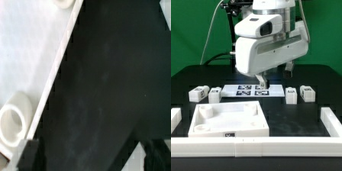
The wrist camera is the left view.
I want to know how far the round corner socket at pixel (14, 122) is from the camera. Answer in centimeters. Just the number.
16.7

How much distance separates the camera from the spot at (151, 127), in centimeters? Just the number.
20.2

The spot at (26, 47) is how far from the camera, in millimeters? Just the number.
157

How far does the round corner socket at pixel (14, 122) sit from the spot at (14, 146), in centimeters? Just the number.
2.2

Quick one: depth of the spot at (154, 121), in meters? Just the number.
0.201

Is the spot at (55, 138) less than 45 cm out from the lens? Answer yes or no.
Yes

